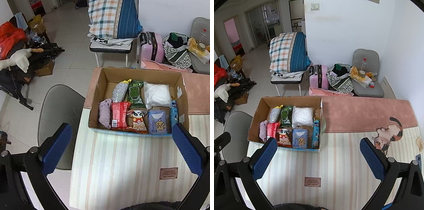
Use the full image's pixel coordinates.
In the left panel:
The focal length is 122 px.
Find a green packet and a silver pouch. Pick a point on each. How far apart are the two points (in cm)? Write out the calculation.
Green packet: pixel (135, 92), depth ≈ 49.4 cm
Silver pouch: pixel (119, 91), depth ≈ 49.0 cm
Difference in the image plane ≈ 6.5 cm
Depth difference = 49.4 - 49.0 = 0.4 cm
Total distance = √(difference in the image plane² + depth difference²) = √(6.5² + 0.4²) = 6.5 cm
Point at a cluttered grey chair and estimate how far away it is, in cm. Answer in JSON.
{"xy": [205, 52], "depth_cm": 96.5}
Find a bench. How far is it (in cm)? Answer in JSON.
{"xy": [111, 48], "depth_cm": 114.5}
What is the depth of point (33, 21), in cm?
206.5
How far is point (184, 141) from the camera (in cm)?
8.2
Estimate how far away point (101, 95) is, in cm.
50.3
